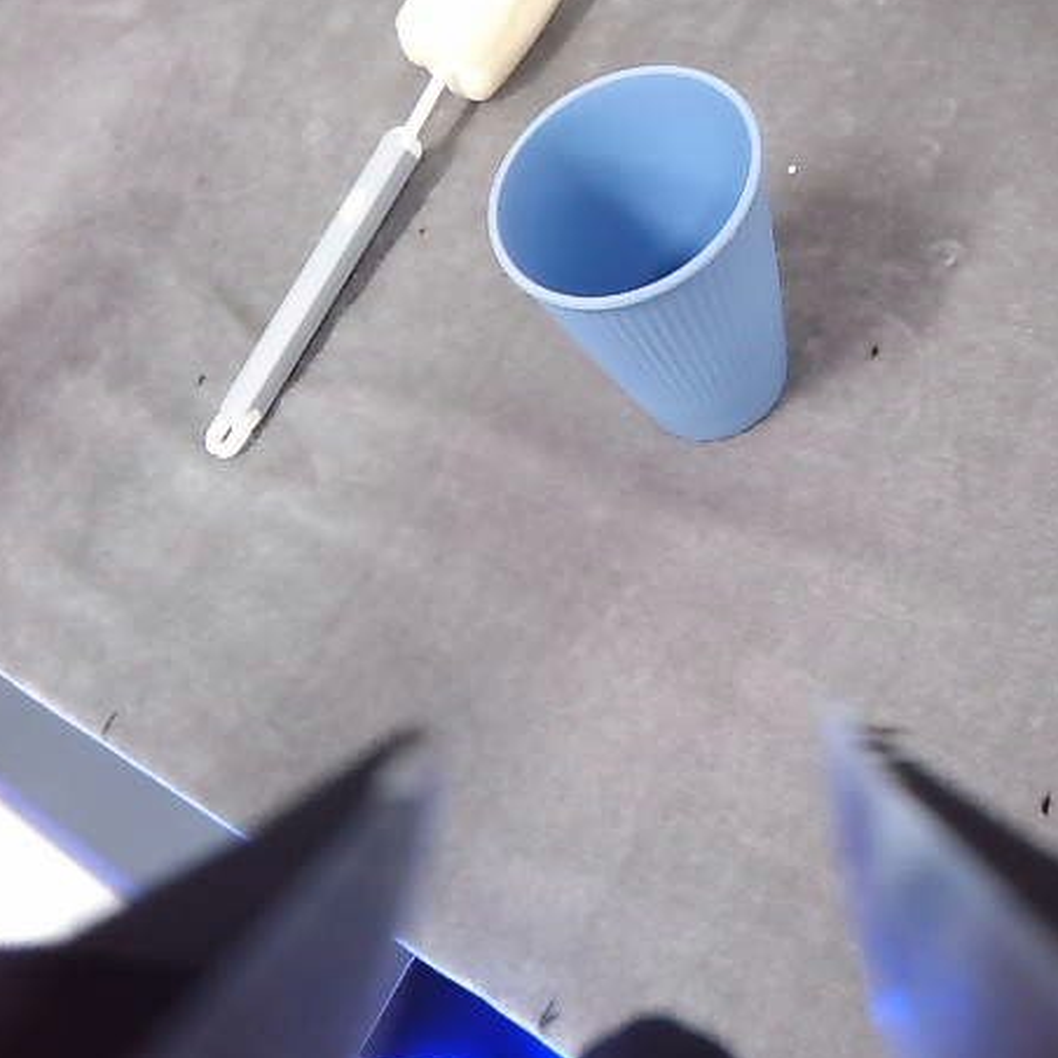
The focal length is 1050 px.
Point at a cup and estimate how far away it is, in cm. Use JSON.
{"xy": [628, 197], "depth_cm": 35.9}
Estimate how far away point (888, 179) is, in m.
0.400
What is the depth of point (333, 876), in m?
0.095
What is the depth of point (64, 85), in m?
0.598
